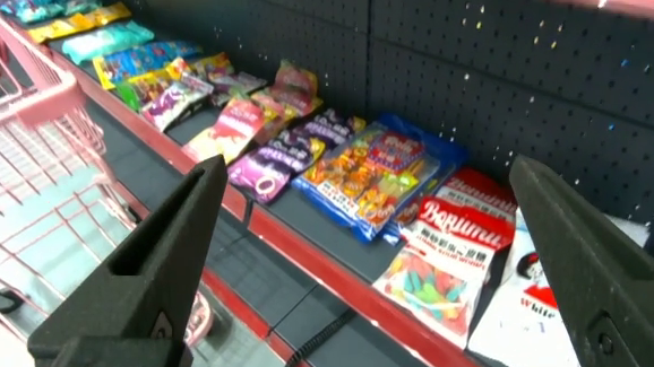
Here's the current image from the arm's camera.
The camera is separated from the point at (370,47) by 62.6 cm.
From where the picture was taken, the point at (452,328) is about 42.3 cm away.
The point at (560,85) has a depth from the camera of 45.4 cm.
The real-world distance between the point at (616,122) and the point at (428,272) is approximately 28.8 cm.
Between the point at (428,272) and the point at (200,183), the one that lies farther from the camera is the point at (428,272).
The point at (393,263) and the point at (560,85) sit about 30.5 cm from each other.
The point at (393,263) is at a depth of 47.2 cm.
